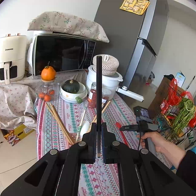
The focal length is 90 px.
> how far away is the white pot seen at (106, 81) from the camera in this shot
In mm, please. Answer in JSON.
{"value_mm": 537}
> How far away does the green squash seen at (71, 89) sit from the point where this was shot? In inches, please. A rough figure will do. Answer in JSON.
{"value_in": 20}
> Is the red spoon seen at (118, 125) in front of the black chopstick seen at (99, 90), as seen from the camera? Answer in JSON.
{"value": false}
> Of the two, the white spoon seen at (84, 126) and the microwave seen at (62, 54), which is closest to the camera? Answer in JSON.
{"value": "white spoon"}
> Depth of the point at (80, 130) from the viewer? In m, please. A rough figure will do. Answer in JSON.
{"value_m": 0.26}
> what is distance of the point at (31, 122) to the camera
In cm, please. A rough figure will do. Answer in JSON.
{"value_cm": 51}
